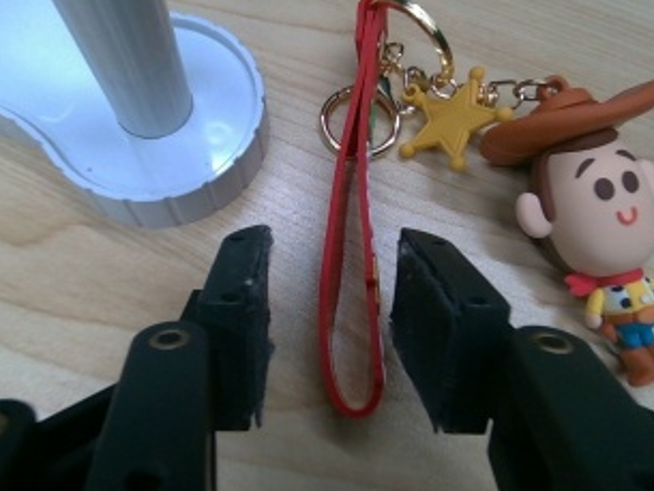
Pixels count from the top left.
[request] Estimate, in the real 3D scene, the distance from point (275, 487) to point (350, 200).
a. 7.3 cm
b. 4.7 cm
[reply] a. 7.3 cm
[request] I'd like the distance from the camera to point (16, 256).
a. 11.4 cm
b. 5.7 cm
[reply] a. 11.4 cm
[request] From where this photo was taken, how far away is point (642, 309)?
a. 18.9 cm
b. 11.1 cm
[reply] b. 11.1 cm
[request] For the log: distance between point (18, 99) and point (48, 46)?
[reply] 1.8 cm
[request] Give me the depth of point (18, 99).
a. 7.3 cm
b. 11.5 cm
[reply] b. 11.5 cm
